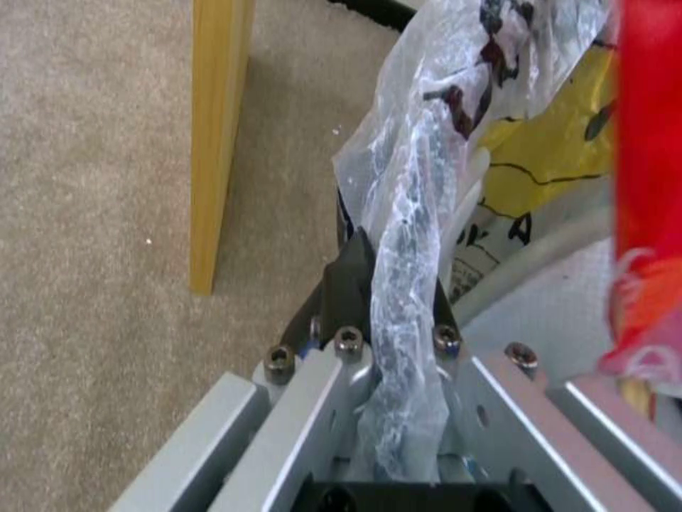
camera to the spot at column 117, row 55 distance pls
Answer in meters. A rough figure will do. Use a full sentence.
The depth of the spot at column 117, row 55 is 0.54 m.

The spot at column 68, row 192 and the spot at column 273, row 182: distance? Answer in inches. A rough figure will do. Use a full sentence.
The Euclidean distance from the spot at column 68, row 192 to the spot at column 273, row 182 measures 10 in.

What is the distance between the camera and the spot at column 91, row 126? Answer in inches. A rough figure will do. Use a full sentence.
The depth of the spot at column 91, row 126 is 19 in.

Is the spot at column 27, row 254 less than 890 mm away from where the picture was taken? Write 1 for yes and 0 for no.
1

